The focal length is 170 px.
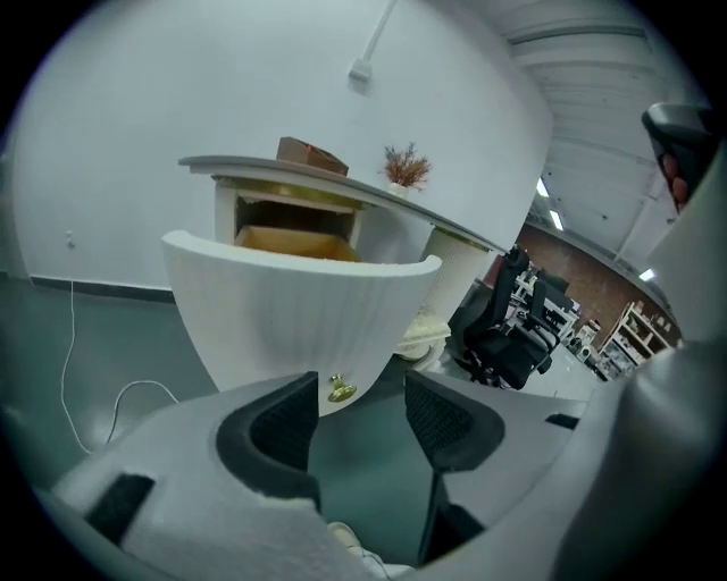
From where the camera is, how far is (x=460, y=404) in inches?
2.52

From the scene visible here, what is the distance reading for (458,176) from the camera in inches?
34.97

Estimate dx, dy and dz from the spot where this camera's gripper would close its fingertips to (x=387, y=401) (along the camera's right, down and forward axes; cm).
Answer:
(10.1, 43.8, 55.2)

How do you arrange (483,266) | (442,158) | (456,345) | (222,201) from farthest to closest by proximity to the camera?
(456,345) → (483,266) → (442,158) → (222,201)

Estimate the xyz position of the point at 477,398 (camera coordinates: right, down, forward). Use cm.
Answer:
(5.6, 5.4, 6.5)

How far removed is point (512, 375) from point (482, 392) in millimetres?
1206

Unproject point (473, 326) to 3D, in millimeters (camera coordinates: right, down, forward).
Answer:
(833, 287, 1149)

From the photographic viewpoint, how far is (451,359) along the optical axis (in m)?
1.109

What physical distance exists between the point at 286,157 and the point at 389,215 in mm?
585

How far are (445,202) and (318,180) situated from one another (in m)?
1.039

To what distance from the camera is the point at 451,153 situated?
0.793 metres

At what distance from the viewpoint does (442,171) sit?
84.4 centimetres

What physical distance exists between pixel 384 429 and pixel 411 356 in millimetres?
413

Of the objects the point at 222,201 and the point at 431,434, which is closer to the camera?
the point at 431,434

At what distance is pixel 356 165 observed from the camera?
709 millimetres

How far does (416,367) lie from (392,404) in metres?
0.197

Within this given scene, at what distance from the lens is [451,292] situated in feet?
2.350

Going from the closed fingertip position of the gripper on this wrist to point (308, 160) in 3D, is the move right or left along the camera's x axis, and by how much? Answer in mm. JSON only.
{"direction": "left", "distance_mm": 158}

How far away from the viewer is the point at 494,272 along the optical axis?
1456 millimetres

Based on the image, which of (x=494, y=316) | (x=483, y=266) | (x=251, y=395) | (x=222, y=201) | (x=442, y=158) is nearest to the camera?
(x=251, y=395)

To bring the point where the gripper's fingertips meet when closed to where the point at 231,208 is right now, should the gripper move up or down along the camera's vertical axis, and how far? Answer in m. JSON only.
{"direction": "up", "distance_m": 0.202}

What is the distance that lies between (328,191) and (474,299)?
1.827m

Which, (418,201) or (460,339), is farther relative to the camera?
(460,339)

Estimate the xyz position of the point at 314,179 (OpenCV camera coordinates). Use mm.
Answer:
(-66, -147, 205)

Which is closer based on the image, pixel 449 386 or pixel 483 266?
pixel 449 386

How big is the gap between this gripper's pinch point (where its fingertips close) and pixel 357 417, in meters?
0.641

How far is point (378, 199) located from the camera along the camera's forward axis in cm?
29.0
